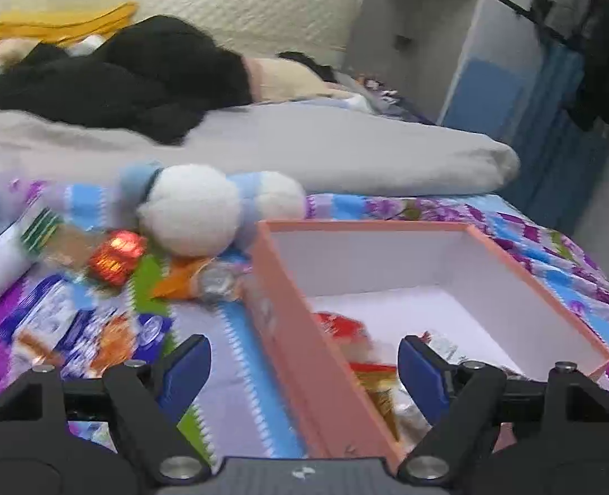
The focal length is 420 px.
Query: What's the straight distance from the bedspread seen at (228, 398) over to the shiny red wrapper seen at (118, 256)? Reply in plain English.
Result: Close to 24.1 cm.
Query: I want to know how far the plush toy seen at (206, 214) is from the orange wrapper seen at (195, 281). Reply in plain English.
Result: Around 9.2 cm.
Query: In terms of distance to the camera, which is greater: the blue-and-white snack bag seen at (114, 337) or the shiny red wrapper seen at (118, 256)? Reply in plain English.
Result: That's the shiny red wrapper.
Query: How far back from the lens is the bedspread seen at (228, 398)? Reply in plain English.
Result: That's 38.5 cm.
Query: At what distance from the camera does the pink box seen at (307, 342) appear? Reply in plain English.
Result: Its depth is about 35.7 cm.
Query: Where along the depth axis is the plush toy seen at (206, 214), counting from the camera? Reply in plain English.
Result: It's about 52.3 cm away.
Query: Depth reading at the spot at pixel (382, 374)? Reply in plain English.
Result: About 39.8 cm from the camera.
